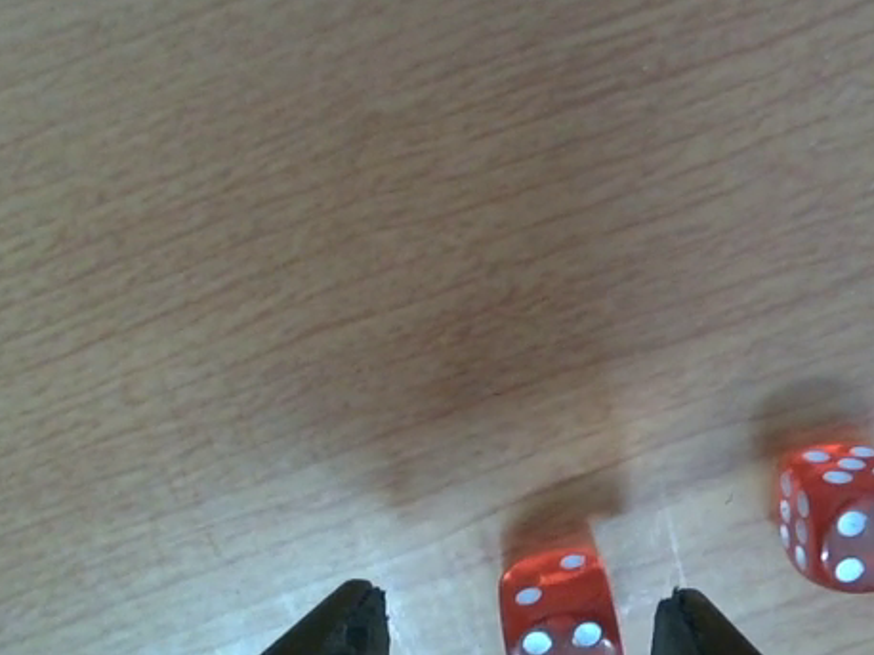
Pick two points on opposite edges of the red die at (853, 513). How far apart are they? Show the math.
Actual size ≈ 2.0 cm
Opposite edges: (853, 445), (853, 591)
Apparent size = 591 - 445 = 146 px
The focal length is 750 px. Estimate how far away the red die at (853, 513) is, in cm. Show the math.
Distance = focal length · actual size / apparent size = 750 · 2.0 / 146 = 10.3 cm
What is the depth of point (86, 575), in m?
0.112
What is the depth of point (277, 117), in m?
0.096
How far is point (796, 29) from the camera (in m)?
0.096
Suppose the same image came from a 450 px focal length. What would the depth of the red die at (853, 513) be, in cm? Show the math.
Distance = focal length · actual size / apparent size = 450 · 2.0 / 146 = 6.2 cm
